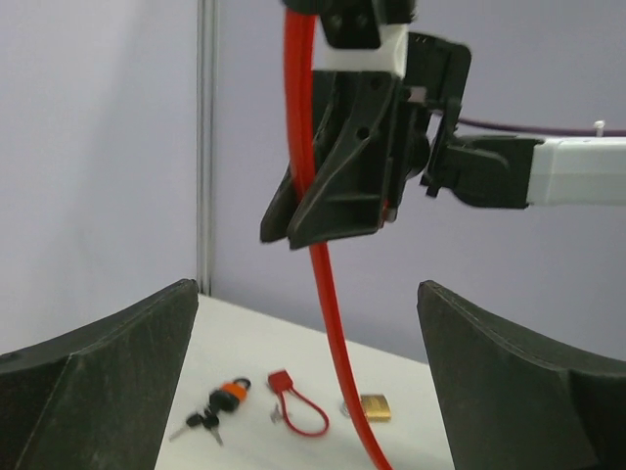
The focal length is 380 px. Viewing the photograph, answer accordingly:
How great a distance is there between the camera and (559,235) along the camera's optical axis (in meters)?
0.651

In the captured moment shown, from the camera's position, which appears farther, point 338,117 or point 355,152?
point 338,117

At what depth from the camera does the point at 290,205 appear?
21.5 cm

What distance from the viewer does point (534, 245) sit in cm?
66.9

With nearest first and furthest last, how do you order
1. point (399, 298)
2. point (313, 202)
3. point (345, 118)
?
1. point (313, 202)
2. point (345, 118)
3. point (399, 298)

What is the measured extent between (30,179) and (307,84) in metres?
0.547

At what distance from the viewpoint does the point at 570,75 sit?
0.581 metres

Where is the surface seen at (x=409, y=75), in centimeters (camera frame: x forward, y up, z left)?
(29.1, 12.7, -7.2)

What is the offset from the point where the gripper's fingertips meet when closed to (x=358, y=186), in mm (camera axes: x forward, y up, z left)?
(92, 53, -31)

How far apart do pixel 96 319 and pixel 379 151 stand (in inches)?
26.49

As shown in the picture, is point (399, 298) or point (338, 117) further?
point (399, 298)

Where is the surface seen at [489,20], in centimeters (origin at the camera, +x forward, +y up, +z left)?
(60.0, 35.2, -27.8)

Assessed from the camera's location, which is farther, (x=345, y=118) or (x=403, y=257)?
(x=403, y=257)

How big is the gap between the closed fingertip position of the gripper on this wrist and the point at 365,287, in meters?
0.676

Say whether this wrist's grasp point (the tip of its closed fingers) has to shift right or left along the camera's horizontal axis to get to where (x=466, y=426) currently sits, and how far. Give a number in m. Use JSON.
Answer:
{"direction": "right", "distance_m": 0.045}

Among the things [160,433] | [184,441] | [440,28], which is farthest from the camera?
[440,28]

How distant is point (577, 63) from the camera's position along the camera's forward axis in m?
0.573

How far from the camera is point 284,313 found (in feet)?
2.982

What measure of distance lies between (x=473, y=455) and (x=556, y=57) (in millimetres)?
676

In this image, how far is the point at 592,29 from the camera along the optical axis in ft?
1.823

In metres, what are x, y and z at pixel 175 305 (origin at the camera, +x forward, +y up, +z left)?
(0.125, -0.022, 0.046)

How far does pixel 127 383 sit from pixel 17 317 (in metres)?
0.624

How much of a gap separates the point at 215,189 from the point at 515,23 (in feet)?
2.181

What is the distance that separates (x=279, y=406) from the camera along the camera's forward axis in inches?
23.32

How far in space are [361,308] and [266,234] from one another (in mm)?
652

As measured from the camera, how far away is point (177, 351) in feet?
0.420

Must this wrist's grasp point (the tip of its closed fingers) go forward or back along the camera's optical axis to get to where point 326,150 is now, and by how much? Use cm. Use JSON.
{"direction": "forward", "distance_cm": 8.6}
